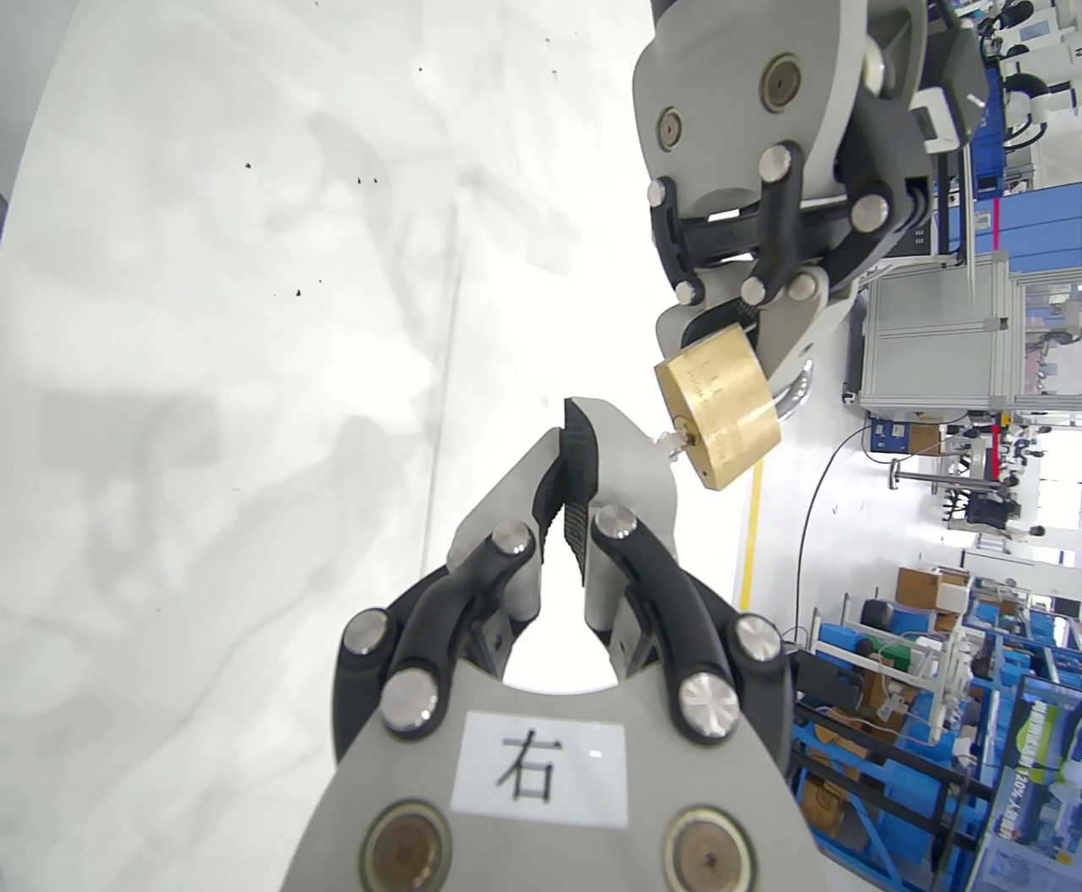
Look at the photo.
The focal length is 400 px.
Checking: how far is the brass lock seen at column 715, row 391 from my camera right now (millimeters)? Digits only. 128
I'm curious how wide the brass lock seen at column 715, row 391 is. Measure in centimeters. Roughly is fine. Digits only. 3
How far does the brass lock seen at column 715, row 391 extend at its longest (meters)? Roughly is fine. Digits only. 0.05
